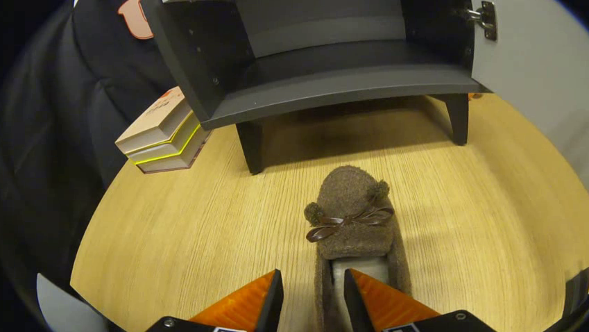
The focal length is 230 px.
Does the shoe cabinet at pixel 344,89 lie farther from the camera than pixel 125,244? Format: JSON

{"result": false}

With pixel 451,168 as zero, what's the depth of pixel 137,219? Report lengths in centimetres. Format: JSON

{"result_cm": 2.4}

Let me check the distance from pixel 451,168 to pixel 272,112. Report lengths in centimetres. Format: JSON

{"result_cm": 6.6}

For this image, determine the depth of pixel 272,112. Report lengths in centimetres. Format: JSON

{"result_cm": 6.6}

